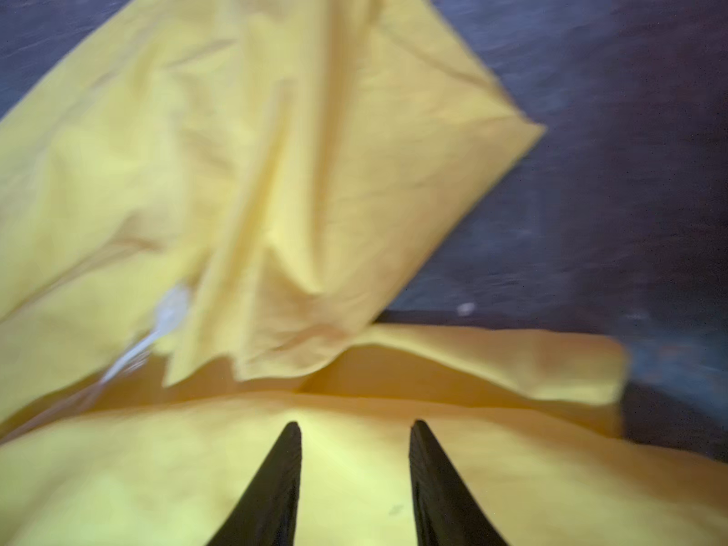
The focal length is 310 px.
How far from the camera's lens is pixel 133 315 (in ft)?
0.65

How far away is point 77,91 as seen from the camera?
0.23 m

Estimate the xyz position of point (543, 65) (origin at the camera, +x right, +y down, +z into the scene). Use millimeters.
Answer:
(102, -111, 177)

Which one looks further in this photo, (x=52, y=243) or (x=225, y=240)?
(x=52, y=243)

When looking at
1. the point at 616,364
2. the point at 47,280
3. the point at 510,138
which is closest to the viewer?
the point at 616,364

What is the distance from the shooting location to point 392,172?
7.20 inches

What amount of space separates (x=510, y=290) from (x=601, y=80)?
119mm

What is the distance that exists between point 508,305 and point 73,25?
0.39m

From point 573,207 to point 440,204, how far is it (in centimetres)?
6.8

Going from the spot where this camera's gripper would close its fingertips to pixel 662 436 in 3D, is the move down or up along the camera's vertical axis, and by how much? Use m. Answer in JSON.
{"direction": "down", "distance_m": 0.023}

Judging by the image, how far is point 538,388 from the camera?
15.3 cm

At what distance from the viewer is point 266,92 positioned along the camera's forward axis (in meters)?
0.20

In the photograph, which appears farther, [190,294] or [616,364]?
[190,294]

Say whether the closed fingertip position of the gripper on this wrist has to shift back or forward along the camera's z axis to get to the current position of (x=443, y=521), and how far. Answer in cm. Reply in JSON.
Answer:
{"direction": "back", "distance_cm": 3.1}

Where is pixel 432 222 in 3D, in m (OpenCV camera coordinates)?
(0.039, -0.027, 0.178)

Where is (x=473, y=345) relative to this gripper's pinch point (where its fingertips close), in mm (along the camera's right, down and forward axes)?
(62, -13, 69)

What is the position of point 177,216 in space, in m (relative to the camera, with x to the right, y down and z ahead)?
(-0.125, -0.036, 0.199)

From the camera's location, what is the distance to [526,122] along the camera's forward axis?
175 millimetres

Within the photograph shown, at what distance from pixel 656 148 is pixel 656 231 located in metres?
0.04

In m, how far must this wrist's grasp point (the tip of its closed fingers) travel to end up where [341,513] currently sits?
0.08

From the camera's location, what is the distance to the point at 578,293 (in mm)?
163

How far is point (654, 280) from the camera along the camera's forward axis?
0.16 m

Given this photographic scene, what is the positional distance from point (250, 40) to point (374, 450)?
24.6 centimetres

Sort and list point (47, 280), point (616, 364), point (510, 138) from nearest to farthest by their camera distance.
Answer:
point (616, 364)
point (510, 138)
point (47, 280)

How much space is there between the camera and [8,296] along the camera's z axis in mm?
219

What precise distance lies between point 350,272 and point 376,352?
46 millimetres

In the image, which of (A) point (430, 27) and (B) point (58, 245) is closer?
(A) point (430, 27)
